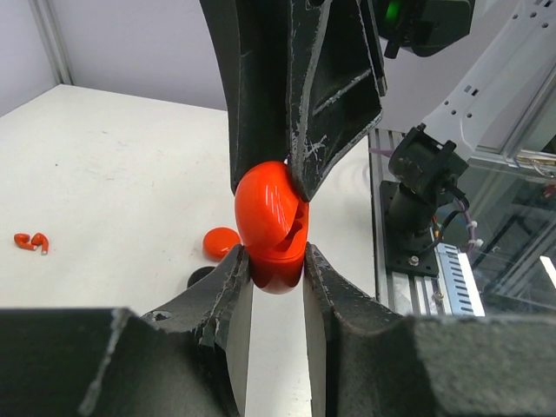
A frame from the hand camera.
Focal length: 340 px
Query: Not the pixel distance, the real one: how far is the spot at (x=346, y=251) from the spot at (x=17, y=164)? Roughly is fine. Write numbers in words.
Result: twenty-one inches
Query: Looking at this photo, what's the depth of the spot at (x=356, y=296)? Roughly is fine. Write numbers in words.
Result: four inches
Query: For the log: distance between the spot at (x=173, y=267) and the spot at (x=356, y=296)? Roughly is fine. Write numbers in words.
Result: fourteen inches
